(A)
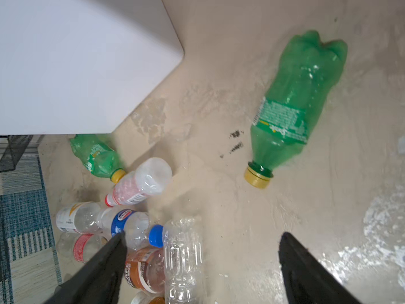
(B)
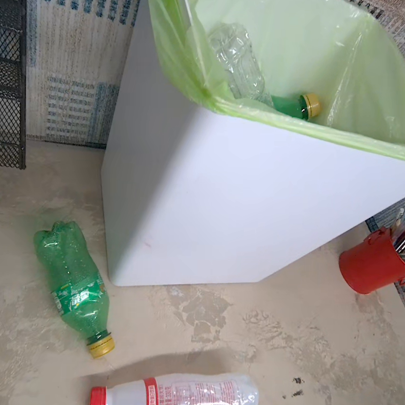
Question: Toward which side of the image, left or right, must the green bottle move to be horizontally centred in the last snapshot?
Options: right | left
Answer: right

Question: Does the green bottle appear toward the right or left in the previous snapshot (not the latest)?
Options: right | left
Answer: right

